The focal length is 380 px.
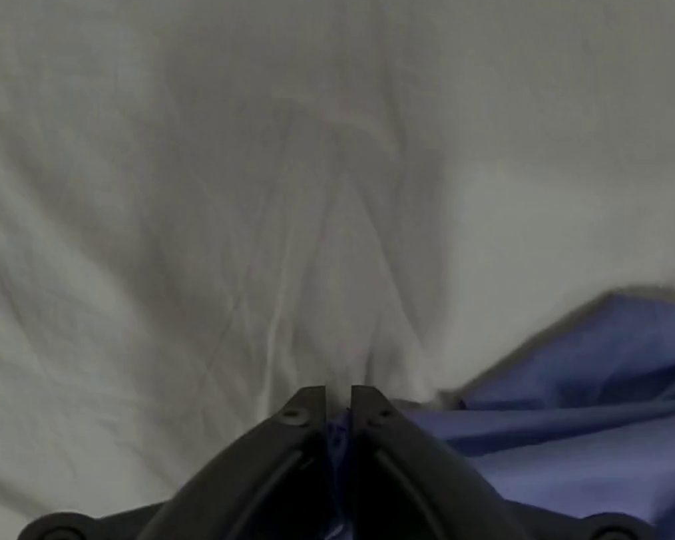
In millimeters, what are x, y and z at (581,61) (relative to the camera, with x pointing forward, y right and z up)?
(150, 129, 105)

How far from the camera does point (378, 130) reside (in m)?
0.126

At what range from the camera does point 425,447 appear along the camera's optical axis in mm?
77

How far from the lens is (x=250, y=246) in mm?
119

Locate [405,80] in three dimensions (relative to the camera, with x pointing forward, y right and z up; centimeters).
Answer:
(12.9, 2.6, 7.1)

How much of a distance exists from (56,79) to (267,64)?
0.085m

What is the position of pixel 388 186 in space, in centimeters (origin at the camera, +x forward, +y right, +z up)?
(12.6, 1.7, 2.9)

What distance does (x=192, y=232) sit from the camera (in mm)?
115

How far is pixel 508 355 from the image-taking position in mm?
133

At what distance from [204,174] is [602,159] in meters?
0.175

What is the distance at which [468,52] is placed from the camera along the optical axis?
13.6cm

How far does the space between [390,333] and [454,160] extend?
0.067 m

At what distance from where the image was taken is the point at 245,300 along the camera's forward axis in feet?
0.399

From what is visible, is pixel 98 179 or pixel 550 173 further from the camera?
pixel 550 173

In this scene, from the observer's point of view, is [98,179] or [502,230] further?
[502,230]

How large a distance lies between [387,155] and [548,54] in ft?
0.358

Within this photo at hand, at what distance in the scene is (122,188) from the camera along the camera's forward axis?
110 millimetres

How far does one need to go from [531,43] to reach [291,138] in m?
0.129

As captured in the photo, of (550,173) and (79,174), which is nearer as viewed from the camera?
(79,174)

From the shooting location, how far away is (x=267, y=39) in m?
0.120
